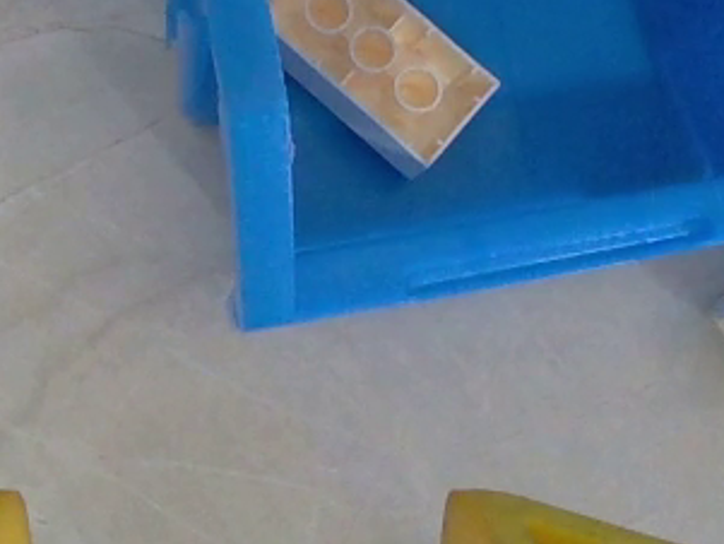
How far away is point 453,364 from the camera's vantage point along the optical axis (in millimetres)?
277

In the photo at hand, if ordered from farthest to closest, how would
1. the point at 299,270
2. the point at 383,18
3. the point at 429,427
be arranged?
1. the point at 429,427
2. the point at 383,18
3. the point at 299,270

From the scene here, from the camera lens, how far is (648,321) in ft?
0.950

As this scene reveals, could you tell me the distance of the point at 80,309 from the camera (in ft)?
0.842

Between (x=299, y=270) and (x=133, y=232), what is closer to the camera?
(x=299, y=270)

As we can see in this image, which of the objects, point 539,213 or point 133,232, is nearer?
point 539,213

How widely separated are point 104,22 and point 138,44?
0.46 inches

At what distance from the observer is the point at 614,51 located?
0.953 ft

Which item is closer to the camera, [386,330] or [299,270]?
[299,270]

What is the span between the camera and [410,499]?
0.891 feet

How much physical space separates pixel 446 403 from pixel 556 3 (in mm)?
123

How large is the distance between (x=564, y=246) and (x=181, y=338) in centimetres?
10.5

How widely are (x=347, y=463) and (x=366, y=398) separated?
0.018m

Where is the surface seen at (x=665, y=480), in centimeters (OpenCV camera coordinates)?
(8.4, 5.8, 28.7)

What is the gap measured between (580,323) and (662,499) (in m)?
0.053

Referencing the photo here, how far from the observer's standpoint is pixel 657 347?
0.950 feet

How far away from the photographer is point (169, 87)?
266 mm

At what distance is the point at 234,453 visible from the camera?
263 millimetres

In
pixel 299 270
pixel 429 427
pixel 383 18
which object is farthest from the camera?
pixel 429 427

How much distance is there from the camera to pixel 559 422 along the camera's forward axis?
0.282 metres

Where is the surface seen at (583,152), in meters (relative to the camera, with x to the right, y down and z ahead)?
(0.064, -0.035, 0.286)

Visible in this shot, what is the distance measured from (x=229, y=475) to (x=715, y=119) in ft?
0.540

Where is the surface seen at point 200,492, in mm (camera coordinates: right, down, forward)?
(-44, 60, 260)
